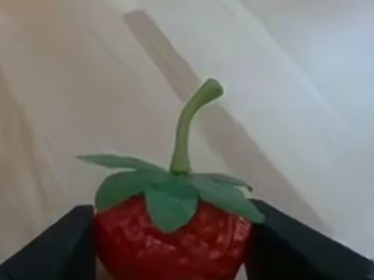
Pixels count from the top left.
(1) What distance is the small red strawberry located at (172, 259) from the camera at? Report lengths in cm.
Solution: Looks like 9.5 cm.
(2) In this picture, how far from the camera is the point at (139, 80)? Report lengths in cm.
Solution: Around 14.6 cm.
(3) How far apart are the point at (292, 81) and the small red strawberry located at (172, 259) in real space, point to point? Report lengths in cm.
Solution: Just about 8.4 cm.
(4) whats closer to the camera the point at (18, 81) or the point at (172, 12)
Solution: The point at (18, 81) is closer to the camera.
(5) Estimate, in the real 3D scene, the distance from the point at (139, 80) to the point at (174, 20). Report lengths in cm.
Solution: Roughly 3.0 cm in a straight line.
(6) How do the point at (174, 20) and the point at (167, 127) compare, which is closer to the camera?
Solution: Looks like the point at (167, 127).
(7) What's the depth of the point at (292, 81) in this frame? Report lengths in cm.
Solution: Somewhere near 15.9 cm.
